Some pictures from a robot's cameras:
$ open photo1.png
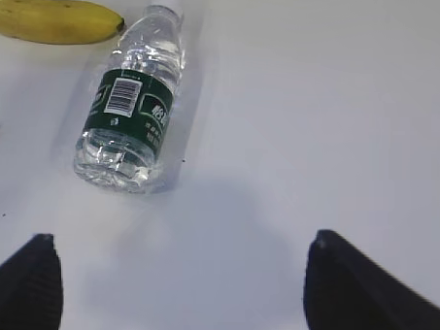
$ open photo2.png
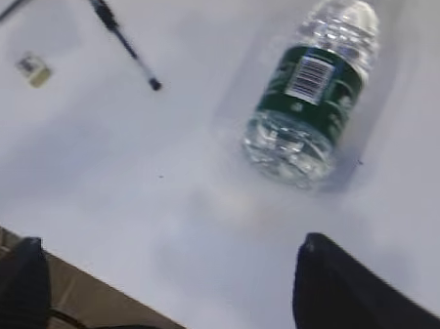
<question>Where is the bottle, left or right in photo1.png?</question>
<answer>left</answer>
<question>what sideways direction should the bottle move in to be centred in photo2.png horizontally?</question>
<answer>left</answer>
